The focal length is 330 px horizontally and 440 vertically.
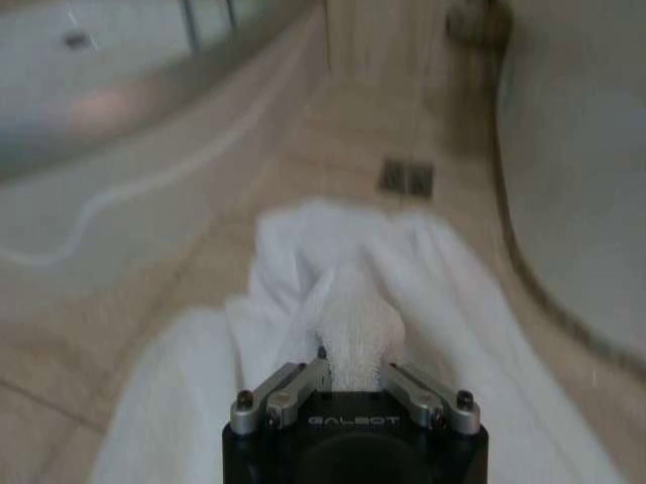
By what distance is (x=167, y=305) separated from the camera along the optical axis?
1.471ft

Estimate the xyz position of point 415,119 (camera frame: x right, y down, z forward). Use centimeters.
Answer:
(18.7, -20.3, 69.2)

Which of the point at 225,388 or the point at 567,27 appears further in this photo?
the point at 567,27

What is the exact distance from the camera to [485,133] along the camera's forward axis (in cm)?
64.5

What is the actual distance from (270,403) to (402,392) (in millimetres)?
54

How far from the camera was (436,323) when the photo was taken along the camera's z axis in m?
0.268

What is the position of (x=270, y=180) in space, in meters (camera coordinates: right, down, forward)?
(-0.105, -0.091, 0.600)

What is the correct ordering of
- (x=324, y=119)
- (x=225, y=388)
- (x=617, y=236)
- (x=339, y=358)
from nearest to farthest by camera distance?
(x=339, y=358) → (x=225, y=388) → (x=617, y=236) → (x=324, y=119)

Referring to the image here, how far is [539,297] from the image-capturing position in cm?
41.5

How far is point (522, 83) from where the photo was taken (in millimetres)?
498

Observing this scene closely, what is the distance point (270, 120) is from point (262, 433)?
54.3cm

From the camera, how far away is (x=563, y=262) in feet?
1.336

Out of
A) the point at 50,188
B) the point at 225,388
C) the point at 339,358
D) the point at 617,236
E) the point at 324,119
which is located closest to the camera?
the point at 339,358

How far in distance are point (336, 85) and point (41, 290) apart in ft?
2.148

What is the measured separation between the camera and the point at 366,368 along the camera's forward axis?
16.6cm

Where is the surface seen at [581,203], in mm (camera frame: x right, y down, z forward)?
(300, -39, 380)

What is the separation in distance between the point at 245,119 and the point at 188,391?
0.374 meters

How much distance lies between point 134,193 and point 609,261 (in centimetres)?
60.5

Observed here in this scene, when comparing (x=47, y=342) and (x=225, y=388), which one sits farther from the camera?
(x=47, y=342)

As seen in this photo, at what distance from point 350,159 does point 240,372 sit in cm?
40.5

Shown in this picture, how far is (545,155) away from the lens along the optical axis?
1.414 ft

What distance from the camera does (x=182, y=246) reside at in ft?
1.689

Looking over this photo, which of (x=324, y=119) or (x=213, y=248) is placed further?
(x=324, y=119)
